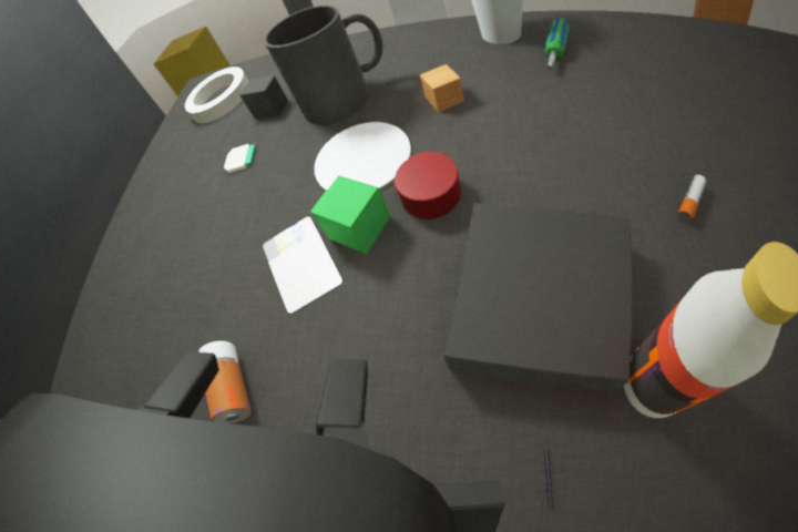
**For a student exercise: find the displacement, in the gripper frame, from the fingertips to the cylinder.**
The move is 6.7 cm to the right, 1.8 cm up and 24.1 cm forward.

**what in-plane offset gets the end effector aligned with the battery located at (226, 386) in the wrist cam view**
I'd say 9.1 cm to the left and 11.9 cm down.

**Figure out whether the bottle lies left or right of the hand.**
Confirmed: right.

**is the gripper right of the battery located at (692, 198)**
No.

